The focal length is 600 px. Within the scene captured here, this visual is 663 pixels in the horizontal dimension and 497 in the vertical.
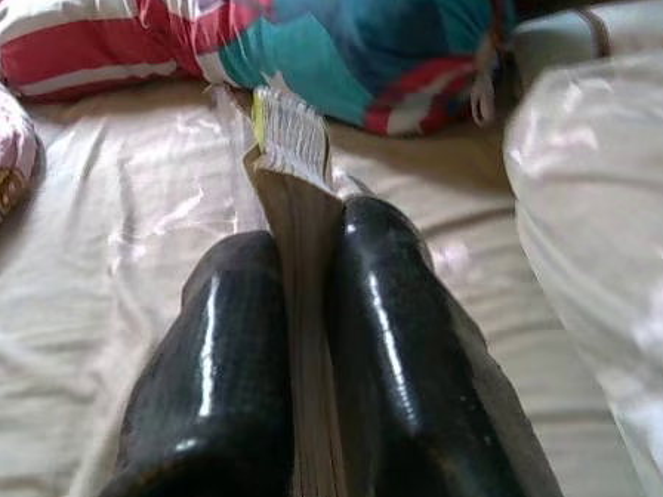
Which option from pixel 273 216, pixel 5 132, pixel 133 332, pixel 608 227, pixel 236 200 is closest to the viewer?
pixel 273 216

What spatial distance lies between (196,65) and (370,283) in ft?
2.71

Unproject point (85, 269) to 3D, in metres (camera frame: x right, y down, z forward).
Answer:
(-0.277, 0.025, 0.636)

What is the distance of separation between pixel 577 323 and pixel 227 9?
0.55 m

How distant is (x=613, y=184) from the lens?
0.42 meters

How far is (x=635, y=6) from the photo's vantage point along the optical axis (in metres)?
0.67

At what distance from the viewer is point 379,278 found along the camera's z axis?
73 millimetres

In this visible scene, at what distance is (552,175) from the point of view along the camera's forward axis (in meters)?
0.47

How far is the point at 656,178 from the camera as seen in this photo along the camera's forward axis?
1.326 ft

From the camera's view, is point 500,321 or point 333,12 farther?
point 333,12

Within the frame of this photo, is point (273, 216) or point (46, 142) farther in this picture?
point (46, 142)

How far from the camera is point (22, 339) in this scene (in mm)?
574

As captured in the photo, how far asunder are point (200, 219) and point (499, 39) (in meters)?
0.37

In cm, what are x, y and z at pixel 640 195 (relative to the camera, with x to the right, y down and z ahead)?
(20.0, -3.4, 40.3)

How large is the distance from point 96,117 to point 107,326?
0.46 metres

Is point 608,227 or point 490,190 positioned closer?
point 608,227

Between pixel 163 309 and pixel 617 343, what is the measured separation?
388 mm

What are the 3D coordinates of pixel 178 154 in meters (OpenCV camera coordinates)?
(-0.204, -0.123, 0.762)

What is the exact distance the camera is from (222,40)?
74.7cm

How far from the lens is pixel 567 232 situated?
44.1cm

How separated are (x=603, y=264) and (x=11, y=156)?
2.375 ft

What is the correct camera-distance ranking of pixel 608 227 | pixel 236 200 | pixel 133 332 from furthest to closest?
1. pixel 236 200
2. pixel 133 332
3. pixel 608 227

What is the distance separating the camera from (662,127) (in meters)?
0.43
